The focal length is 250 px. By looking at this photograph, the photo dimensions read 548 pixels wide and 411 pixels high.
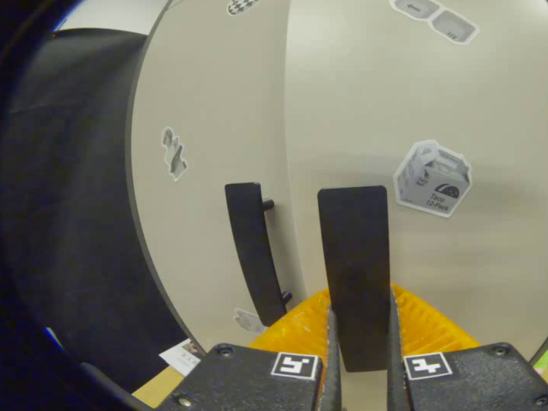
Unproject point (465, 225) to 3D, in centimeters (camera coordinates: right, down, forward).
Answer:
(11.8, 1.7, 12.0)

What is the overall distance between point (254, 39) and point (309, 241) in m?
0.209

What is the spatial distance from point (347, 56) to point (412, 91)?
5.2 cm

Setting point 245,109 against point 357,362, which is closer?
point 357,362

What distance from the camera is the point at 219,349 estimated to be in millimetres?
75

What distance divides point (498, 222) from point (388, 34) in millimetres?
165

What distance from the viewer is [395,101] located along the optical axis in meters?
0.124

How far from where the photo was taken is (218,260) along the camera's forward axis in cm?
25.0

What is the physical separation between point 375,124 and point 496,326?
216 mm

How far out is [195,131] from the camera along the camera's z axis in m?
0.227

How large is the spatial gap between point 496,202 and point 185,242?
11.54 inches

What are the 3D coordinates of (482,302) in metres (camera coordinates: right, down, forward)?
(0.148, 0.091, 0.124)

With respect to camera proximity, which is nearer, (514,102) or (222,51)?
(514,102)

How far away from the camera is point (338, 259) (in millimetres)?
114

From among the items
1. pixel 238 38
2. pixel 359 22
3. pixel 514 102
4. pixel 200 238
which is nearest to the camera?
pixel 514 102

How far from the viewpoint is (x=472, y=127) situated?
0.105 m

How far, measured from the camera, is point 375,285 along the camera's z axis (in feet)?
0.358

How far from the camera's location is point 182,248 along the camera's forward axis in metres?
0.274

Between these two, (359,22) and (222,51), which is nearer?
(359,22)

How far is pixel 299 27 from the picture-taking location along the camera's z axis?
141 millimetres

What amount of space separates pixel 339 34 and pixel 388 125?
8.5 centimetres

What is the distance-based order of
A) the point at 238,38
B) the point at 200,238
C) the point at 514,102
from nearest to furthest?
1. the point at 514,102
2. the point at 238,38
3. the point at 200,238

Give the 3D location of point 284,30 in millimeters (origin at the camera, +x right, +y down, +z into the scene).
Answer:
(-8, -173, 169)
